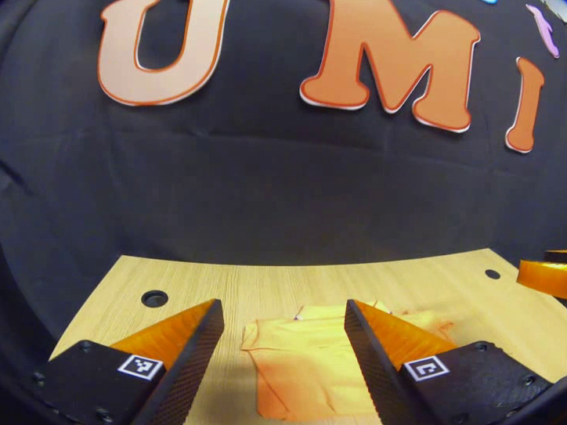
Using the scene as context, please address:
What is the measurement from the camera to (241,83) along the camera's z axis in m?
0.369

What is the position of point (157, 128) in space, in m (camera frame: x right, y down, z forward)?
(-0.231, -0.171, 0.392)

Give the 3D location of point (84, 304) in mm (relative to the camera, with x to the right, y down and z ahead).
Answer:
(-396, 216, 350)

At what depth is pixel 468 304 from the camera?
1.378 feet

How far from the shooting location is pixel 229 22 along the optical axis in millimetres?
307

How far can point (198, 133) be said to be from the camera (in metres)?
0.407

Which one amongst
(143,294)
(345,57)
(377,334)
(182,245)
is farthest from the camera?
(182,245)

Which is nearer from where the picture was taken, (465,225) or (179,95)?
(179,95)

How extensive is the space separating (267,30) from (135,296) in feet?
2.020

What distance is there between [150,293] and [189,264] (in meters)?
0.134

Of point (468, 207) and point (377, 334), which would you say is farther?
point (468, 207)

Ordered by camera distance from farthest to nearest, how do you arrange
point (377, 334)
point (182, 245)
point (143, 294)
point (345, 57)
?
point (182, 245) > point (143, 294) > point (345, 57) > point (377, 334)

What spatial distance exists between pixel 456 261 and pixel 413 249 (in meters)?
0.177

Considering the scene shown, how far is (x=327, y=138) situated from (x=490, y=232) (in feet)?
2.091

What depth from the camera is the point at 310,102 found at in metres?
0.390

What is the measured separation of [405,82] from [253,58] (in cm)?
28.0

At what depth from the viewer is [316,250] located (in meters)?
0.553

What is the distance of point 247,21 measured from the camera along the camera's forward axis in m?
0.310

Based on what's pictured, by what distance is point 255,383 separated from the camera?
280 millimetres

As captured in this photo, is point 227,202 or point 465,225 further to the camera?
point 465,225

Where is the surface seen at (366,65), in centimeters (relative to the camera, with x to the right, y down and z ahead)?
(14.8, -29.4, 35.5)

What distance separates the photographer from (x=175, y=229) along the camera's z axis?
499 millimetres

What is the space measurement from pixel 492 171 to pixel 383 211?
340 millimetres
